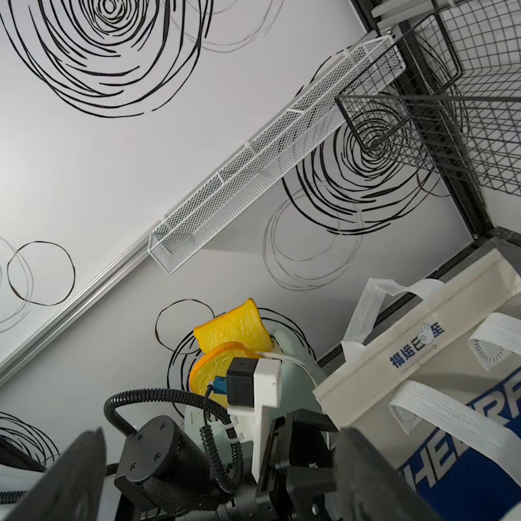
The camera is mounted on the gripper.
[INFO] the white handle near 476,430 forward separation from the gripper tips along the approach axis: 10.4 centimetres
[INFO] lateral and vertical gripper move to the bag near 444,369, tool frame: Right by 18.6 centimetres, down by 13.0 centimetres
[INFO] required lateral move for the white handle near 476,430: Right
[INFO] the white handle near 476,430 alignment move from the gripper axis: Right by 17.8 centimetres, down by 13.0 centimetres
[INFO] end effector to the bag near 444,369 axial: 15.8 centimetres
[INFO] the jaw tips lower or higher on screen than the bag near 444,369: Lower
